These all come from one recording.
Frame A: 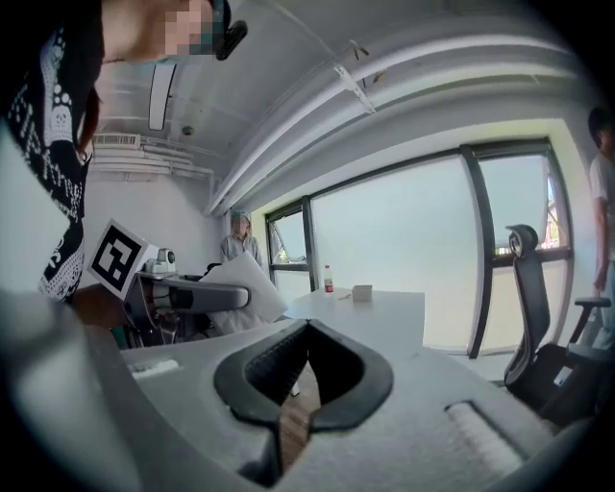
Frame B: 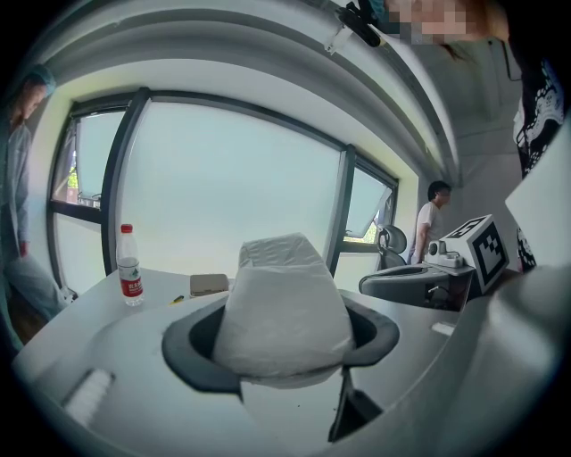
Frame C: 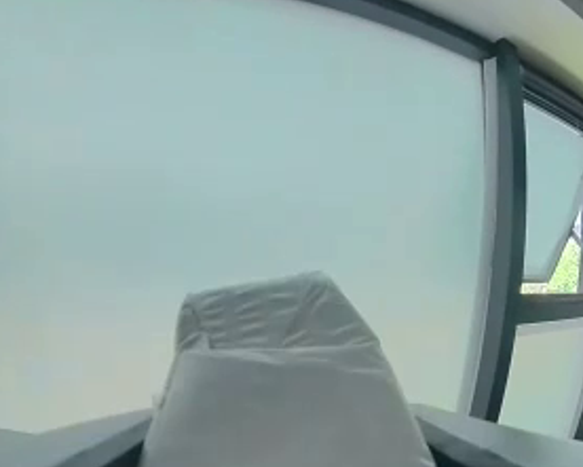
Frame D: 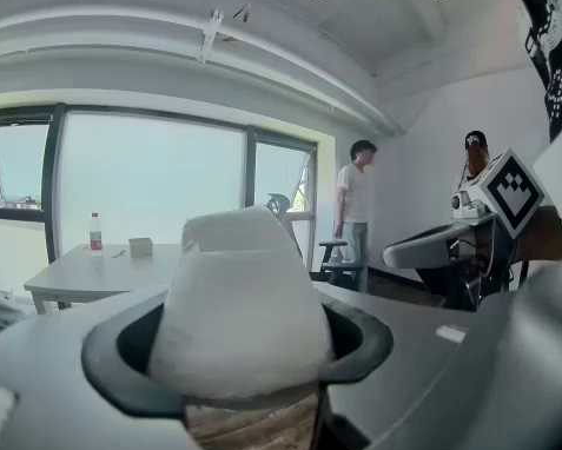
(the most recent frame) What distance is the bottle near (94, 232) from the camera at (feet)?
The depth is 1.9 feet.
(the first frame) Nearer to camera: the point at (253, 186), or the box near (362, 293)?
Looks like the box near (362, 293).
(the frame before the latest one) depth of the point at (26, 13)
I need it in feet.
The point at (26, 13) sits about 2.0 feet away.
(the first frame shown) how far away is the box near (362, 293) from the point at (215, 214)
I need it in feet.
About 9.5 feet apart.
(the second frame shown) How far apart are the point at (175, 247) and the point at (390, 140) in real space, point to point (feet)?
Best guess: 6.0 feet.
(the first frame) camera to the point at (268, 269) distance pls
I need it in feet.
It's 7.7 feet away.
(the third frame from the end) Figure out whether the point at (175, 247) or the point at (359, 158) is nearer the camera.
The point at (175, 247) is in front.
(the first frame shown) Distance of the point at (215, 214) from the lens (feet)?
About 8.3 feet.
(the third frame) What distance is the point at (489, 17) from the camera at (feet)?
Estimated at 2.6 feet.
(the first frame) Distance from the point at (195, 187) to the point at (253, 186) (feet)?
It's about 5.2 feet.
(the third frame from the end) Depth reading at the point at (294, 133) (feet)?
Roughly 3.1 feet.
